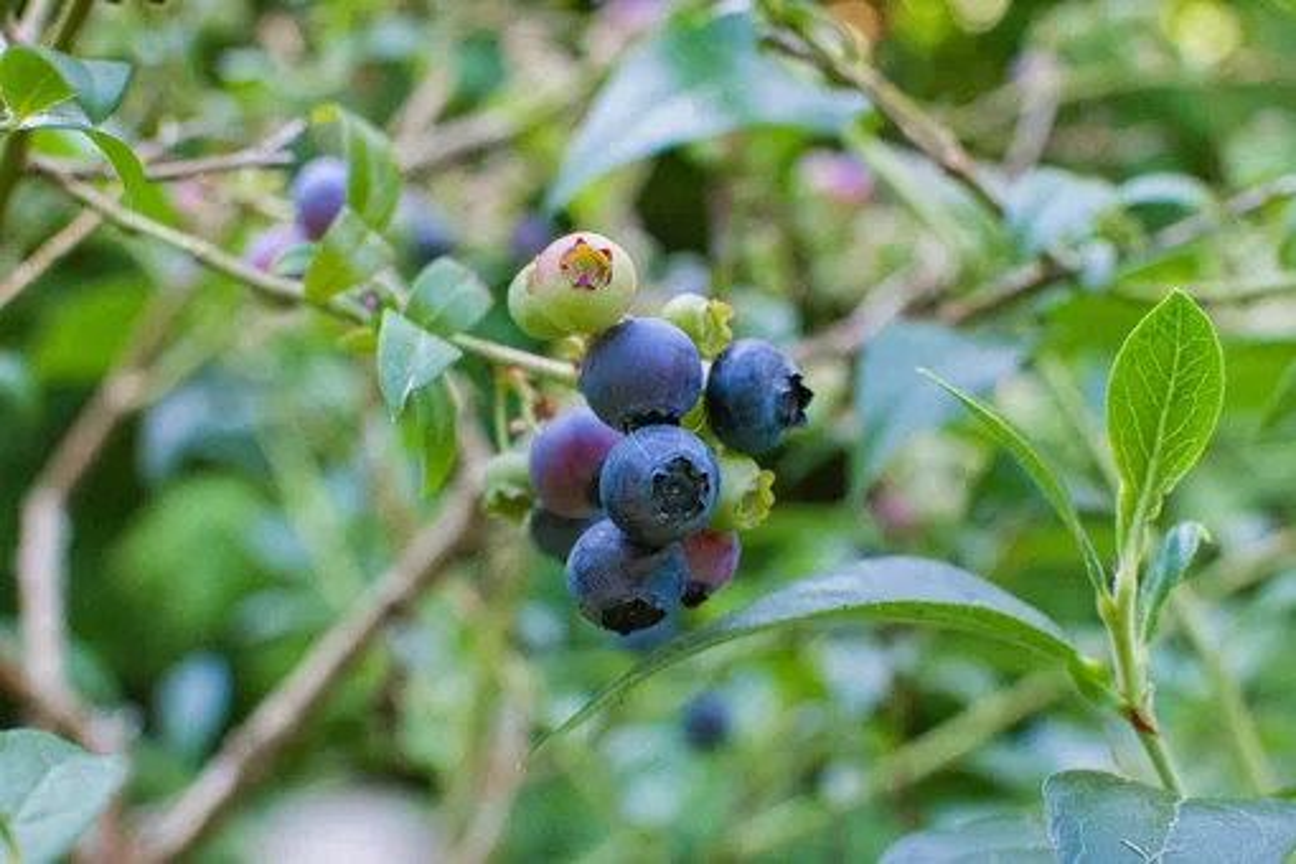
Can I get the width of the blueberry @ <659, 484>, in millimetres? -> 13 mm.
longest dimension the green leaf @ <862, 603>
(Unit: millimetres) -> 58 mm.
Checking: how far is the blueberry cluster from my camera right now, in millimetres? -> 229 mm.
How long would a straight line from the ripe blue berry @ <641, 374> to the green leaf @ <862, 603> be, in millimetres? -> 34 mm.
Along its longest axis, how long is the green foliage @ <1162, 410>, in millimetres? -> 30 mm.
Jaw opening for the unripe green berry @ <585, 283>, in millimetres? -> 11 mm.
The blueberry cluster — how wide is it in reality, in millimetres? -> 33 mm.
